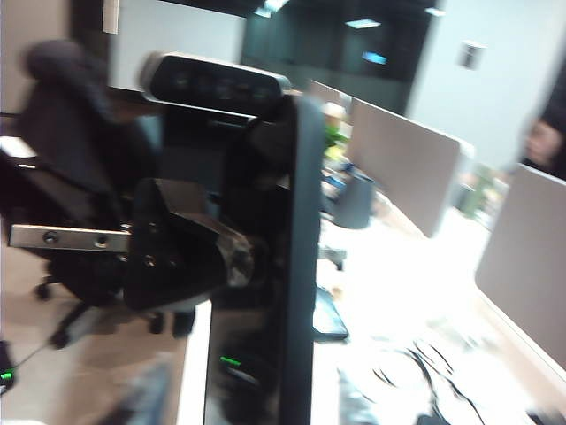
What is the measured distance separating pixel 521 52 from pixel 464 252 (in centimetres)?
270.5

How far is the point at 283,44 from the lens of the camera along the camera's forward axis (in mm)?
4600

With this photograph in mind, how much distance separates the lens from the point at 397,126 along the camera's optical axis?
159.4 cm

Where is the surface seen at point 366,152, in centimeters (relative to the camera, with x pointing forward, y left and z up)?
(190.8, -37.2, 27.7)

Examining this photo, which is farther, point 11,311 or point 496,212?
point 11,311

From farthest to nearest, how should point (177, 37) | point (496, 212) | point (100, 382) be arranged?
point (177, 37), point (100, 382), point (496, 212)

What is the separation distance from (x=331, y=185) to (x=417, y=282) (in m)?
0.549

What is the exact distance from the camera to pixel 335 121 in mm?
2253

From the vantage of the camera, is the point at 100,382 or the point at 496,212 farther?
the point at 100,382

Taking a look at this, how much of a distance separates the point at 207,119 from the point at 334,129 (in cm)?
153.1

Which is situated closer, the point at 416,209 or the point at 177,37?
the point at 416,209

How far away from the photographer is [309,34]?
4582mm

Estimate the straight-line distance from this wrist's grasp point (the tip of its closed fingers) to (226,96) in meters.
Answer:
0.143

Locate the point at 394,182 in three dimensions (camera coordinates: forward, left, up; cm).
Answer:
(157.2, -41.7, 11.0)

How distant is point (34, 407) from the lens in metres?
1.386

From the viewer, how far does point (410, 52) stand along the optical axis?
4487mm

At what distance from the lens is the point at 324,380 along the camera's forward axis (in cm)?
67.6

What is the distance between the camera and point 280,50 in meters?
4.620

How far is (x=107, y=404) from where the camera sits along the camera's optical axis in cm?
143.9

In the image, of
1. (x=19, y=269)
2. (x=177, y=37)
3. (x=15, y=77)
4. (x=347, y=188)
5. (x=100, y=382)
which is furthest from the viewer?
(x=15, y=77)

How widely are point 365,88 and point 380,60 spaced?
0.332 metres

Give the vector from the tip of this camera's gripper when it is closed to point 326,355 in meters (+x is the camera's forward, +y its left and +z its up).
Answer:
(0.639, -0.079, -0.226)

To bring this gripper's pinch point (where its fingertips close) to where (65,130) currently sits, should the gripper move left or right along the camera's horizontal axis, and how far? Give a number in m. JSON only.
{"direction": "left", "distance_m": 0.756}

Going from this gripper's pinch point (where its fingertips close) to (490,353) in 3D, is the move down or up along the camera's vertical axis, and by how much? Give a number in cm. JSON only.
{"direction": "down", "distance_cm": 24.8}

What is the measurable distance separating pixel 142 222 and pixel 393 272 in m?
0.981

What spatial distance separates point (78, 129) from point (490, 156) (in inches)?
127.25

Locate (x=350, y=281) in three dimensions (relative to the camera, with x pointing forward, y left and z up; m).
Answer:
(1.002, -0.156, -0.174)
